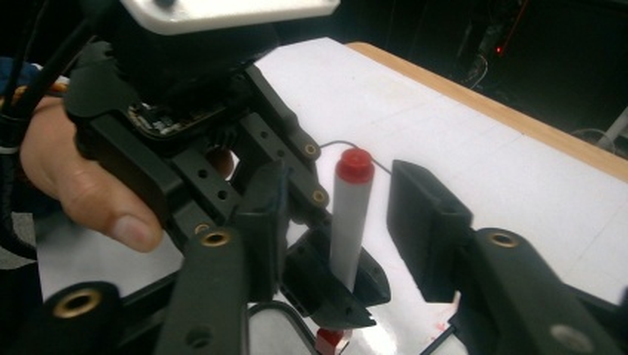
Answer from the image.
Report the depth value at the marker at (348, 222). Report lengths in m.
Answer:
0.092 m
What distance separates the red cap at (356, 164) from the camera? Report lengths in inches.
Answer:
3.0 in
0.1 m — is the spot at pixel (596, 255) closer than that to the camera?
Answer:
nope
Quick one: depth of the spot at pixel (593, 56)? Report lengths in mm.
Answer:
1265 mm
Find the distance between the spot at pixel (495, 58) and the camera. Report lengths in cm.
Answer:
165.1 cm
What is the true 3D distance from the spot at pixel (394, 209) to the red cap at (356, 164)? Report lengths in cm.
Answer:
2.9 cm
